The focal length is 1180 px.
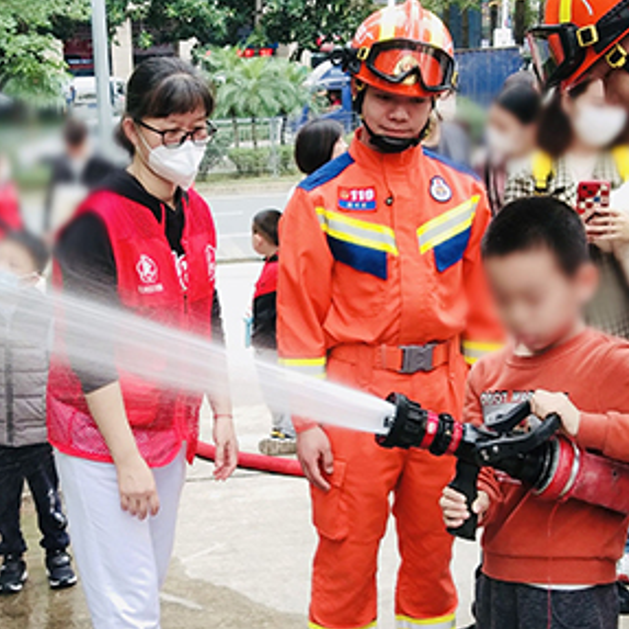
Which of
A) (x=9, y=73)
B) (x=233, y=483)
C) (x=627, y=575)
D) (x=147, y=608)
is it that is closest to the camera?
(x=9, y=73)

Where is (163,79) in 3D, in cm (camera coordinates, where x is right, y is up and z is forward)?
(-37, 57, 288)

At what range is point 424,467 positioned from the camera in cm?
339

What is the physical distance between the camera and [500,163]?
11.2 feet

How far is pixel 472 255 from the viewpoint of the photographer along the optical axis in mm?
3379

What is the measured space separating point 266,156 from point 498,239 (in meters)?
21.6

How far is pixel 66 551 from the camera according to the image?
470cm

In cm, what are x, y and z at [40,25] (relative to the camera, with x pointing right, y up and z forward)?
(-51, 54, 221)

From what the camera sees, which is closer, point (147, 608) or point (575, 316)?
point (575, 316)

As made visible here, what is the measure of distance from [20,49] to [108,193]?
2.55 ft

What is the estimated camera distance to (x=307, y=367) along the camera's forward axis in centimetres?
330

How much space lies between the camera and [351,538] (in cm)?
336

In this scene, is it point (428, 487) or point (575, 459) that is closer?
point (575, 459)

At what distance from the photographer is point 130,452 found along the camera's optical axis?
2.91 m

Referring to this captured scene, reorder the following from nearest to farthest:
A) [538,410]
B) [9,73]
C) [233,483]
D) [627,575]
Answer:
[9,73] < [538,410] < [627,575] < [233,483]

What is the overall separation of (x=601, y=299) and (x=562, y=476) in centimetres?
50

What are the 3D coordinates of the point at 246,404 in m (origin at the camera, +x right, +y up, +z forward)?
(-0.42, -0.55, 7.19)

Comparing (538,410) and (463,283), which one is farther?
(463,283)

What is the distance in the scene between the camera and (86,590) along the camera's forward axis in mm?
3131

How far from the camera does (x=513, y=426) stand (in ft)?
7.65

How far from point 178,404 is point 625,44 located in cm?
151

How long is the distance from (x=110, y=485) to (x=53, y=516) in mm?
1899

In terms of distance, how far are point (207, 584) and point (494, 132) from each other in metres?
2.32
